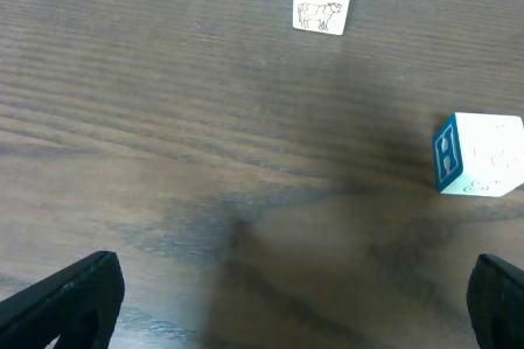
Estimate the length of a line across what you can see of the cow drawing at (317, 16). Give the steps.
True span ≈ 2.0 cm
Opposite edges: (298, 16), (332, 16)
Span in the image = 332 - 298 = 34 px
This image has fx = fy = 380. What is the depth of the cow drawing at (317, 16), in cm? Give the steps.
Depth = focal length × true span / span in the image = 380 × 2.0 / 34 = 22.4 cm
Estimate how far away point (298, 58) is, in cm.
22.0
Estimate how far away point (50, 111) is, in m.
0.203
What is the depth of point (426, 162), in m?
0.196
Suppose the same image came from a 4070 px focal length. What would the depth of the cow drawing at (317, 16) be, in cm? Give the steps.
Depth = focal length × true span / span in the image = 4070 × 2.0 / 34 = 239.4 cm
